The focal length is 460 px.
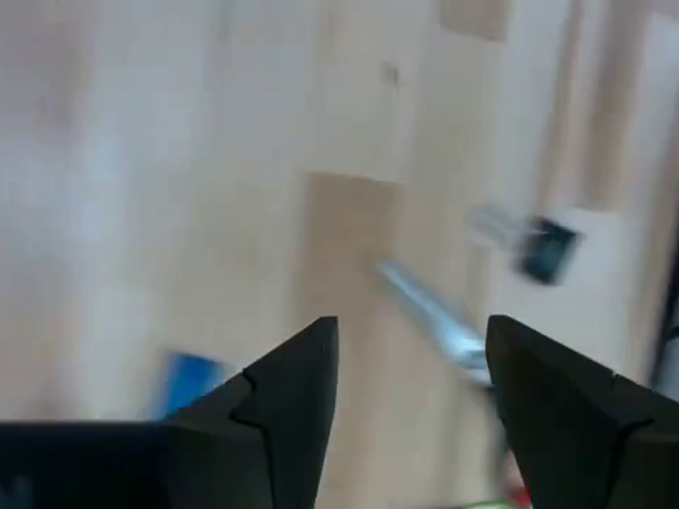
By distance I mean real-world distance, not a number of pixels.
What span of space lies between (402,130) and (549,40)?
0.094 m

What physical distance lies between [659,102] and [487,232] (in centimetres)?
13.4

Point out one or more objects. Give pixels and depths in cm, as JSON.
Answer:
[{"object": "small blue eraser", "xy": [188, 385], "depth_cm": 21.0}]

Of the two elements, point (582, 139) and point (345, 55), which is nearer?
point (345, 55)

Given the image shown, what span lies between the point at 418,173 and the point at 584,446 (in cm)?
17.3

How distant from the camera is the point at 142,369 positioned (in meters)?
0.207

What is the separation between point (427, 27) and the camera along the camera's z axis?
21.1cm

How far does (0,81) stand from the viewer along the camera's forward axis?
0.579 ft

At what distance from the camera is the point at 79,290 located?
0.640 feet

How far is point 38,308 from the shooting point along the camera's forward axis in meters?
0.193

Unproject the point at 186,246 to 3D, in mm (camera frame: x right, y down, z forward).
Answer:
(-65, -3, 202)

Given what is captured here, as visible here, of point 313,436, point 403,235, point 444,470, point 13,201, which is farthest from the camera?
point 444,470

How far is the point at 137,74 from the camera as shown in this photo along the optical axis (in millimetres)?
186

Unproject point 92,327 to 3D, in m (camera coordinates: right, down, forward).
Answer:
(-0.103, 0.031, 0.199)

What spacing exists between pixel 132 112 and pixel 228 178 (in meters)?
0.044

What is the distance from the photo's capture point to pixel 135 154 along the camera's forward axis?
191 millimetres

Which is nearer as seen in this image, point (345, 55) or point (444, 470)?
point (345, 55)

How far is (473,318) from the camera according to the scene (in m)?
0.244
